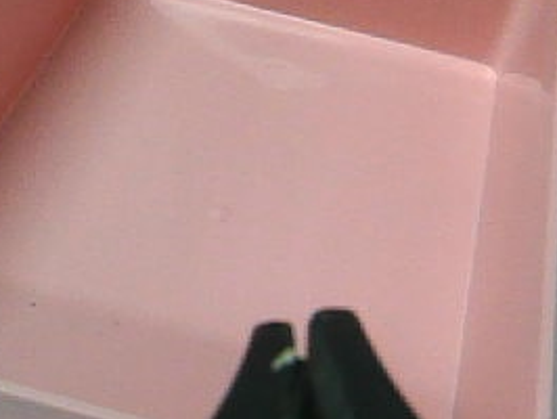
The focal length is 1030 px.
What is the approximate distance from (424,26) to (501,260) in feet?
0.599

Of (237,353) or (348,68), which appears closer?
(237,353)

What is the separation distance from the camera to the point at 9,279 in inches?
15.94

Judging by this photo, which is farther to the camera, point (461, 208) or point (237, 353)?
point (461, 208)

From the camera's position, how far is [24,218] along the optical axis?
0.427 metres

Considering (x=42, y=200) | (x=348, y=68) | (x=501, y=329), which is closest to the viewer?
(x=501, y=329)

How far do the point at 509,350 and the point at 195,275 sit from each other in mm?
137

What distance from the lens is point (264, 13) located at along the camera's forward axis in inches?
21.39

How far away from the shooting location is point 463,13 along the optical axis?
52.0cm

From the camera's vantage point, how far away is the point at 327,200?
456mm

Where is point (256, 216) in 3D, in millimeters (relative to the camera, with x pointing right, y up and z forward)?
(-9, -3, 444)

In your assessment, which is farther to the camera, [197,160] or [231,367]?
[197,160]

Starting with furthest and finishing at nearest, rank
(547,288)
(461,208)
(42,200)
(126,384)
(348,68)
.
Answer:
1. (348,68)
2. (461,208)
3. (42,200)
4. (126,384)
5. (547,288)

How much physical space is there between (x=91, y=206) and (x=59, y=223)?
0.016 m

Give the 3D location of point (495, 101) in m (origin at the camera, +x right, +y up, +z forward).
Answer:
(0.109, 0.054, 0.513)

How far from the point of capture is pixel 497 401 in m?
0.331

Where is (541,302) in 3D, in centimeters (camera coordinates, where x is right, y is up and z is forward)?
(7.9, -2.8, 31.3)

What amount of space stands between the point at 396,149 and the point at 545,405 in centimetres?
21.6

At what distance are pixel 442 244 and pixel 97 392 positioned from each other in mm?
161

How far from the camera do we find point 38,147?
454 mm

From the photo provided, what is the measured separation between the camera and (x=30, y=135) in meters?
0.460

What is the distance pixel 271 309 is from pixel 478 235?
103mm

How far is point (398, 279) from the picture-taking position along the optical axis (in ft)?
1.414
